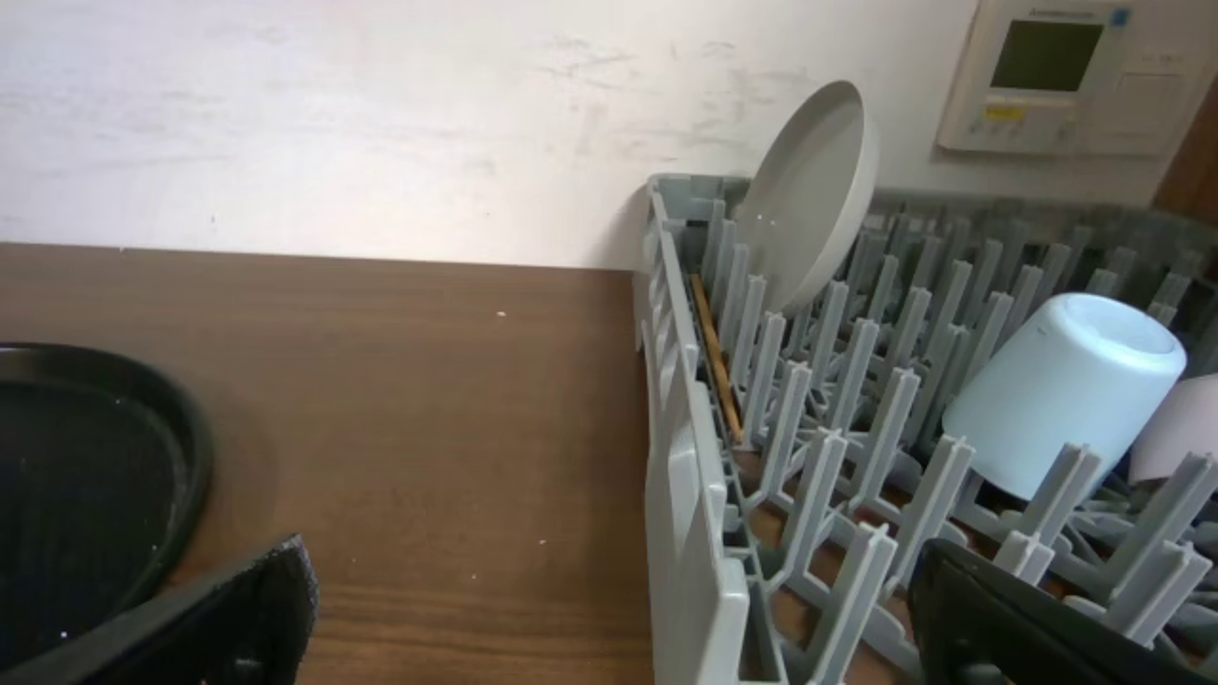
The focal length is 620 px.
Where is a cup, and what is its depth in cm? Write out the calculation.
Location: (1072, 387)
Edge pixels: (989, 483), (1137, 311)
Size in pixels = √((1137 - 989)² + (483 - 311)²) = 227 px
Physical size ≈ 10.2 cm
Distance = focal length × physical size / size in pixels = 620 × 10.2 / 227 = 27.9 cm
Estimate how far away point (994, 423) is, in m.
0.30
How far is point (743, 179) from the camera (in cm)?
57.2
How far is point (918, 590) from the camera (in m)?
0.09
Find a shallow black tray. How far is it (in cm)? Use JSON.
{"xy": [103, 430], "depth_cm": 36.4}
